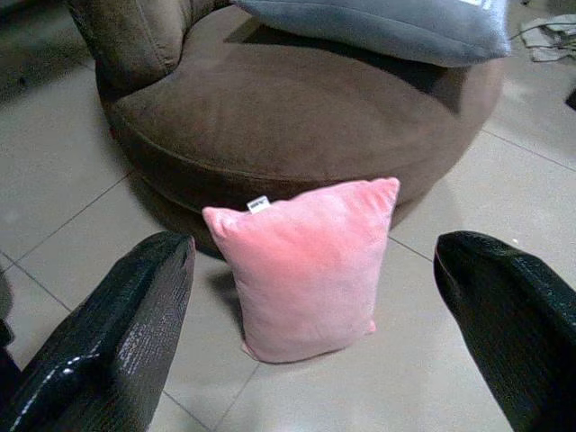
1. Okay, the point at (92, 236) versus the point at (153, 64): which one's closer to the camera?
point at (153, 64)
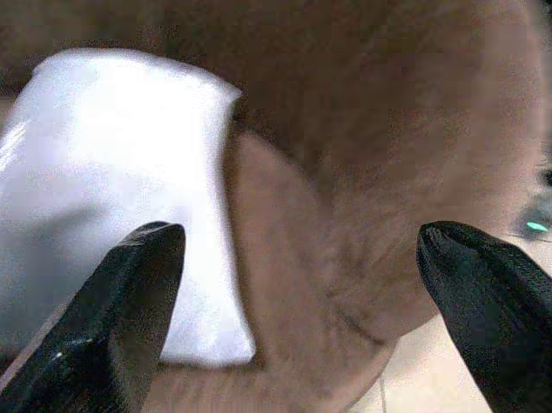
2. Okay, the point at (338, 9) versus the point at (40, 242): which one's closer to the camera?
point at (40, 242)
